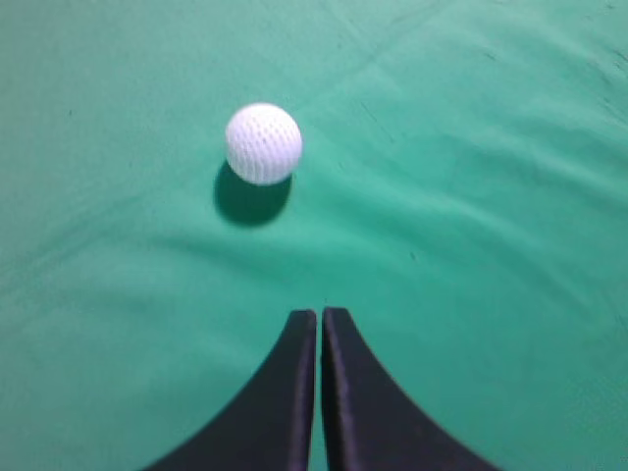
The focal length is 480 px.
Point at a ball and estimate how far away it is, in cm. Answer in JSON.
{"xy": [263, 143], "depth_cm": 22.8}
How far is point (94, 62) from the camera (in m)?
0.27
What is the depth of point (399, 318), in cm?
25.6
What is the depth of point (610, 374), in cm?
25.9
